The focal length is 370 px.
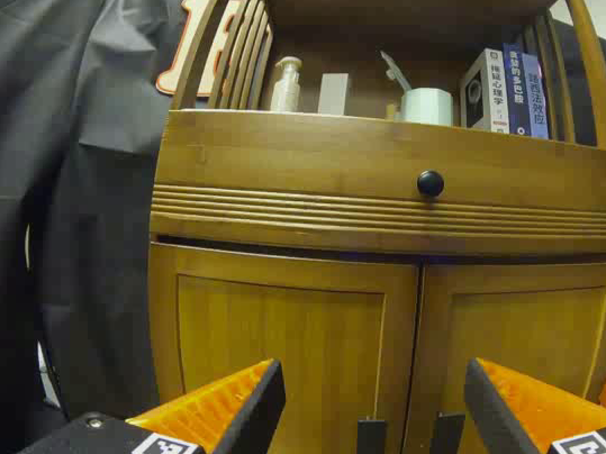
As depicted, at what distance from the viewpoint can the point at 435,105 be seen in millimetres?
463

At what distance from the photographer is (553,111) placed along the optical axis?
46.3 centimetres

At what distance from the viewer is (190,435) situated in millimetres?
90

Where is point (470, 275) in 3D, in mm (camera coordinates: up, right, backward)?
(-55, 154, -306)

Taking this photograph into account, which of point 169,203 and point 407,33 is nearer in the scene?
point 169,203

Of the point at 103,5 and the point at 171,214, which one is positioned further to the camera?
the point at 103,5

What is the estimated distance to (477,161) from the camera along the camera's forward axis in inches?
11.93

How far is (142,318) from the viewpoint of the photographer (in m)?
0.688

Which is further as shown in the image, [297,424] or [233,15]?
[233,15]

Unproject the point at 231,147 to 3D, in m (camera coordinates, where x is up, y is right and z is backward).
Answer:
(0.084, -0.071, -0.332)

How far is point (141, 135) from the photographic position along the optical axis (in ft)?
2.293

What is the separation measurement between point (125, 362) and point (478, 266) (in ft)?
2.428

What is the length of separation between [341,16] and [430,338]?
2.350 feet

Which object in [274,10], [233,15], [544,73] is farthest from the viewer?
[233,15]

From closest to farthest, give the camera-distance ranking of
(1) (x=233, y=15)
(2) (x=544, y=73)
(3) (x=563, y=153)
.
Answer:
(3) (x=563, y=153) → (2) (x=544, y=73) → (1) (x=233, y=15)

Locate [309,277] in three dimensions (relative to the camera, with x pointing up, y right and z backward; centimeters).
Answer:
(-5.1, 0.5, -32.0)

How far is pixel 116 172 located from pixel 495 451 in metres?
0.760

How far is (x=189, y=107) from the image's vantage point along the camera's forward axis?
0.390 metres

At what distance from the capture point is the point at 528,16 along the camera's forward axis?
483mm

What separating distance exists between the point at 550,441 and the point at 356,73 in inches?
30.51

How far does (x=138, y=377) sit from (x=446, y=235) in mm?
739

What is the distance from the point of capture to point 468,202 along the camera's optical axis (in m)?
0.303

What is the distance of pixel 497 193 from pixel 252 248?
0.237 meters
